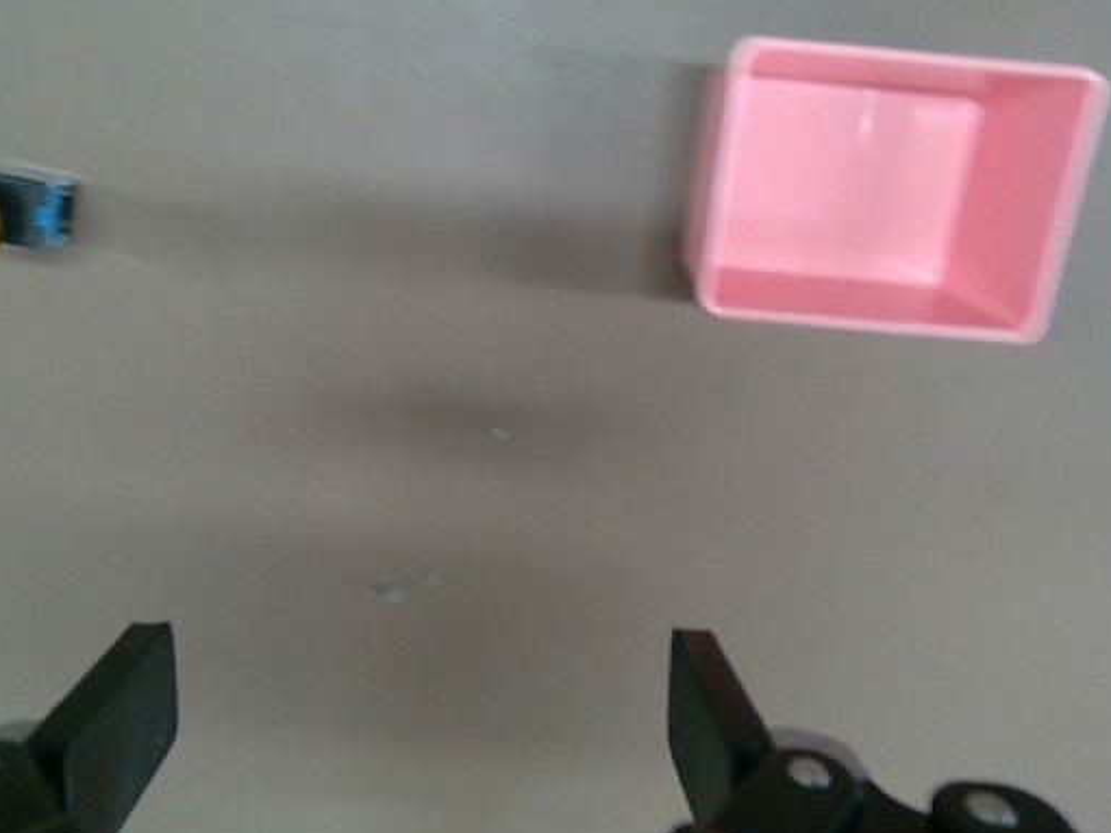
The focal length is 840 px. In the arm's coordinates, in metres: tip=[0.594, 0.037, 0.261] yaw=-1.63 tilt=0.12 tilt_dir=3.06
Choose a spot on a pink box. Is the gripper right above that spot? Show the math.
Pink box: pixel (894, 185)
Going straight down, the gripper lands at: (460, 340)
Error right in the picture: about 0.210 m
Error up in the picture: about 0.074 m
Picture right, in the arm's axes = (cos(yaw), sin(yaw)) = (cos(-1.63), sin(-1.63)) = (-0.059, -0.998)
Picture up, in the arm's axes = (-sin(yaw), cos(yaw)) = (0.998, -0.059)
Move = error right * picture right + error up * picture up = 0.210 * (-0.059, -0.998) + 0.074 * (0.998, -0.059) = (0.061, -0.214) m
Target = tip + move = (0.594, 0.037) + (0.061, -0.214) = (0.655, -0.177) m
Length of the move = sqrt(0.061^2 + (-0.214)^2) = 0.223 m
Lined up (within 0.02 m)? 0.223 >= 0.02, so no
